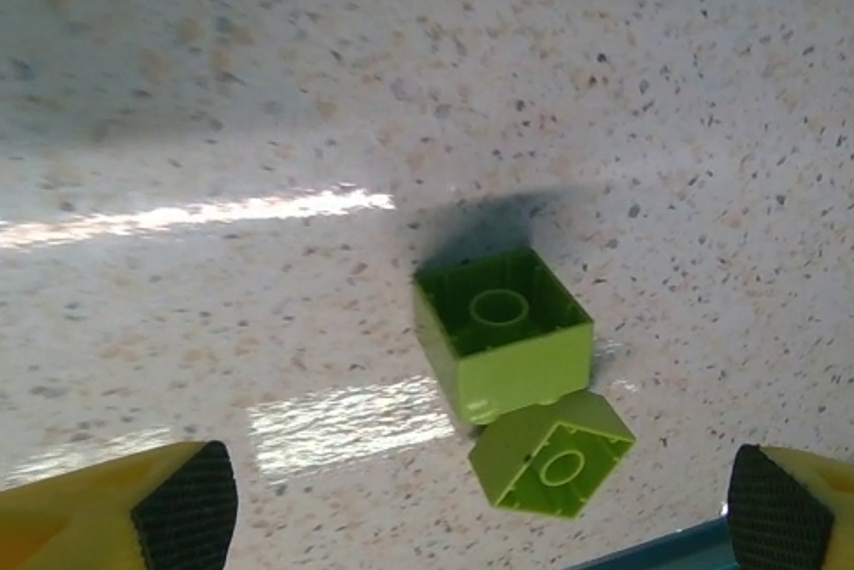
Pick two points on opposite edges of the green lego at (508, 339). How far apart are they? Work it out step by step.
Actual size ≈ 3.6 cm
Endpoints: (482, 260), (529, 403)
Size in pixels = √((529 − 482)² + (403 − 260)²) = 151 px
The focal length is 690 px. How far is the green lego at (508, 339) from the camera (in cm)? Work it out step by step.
Depth = focal length × actual size / size in pixels = 690 × 3.6 / 151 = 16.5 cm
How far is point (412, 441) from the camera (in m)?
0.189
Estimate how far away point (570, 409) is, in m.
0.181
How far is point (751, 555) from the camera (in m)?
0.086
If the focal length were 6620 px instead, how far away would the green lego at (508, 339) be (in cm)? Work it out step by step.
Depth = focal length × actual size / size in pixels = 6620 × 3.6 / 151 = 157.8 cm
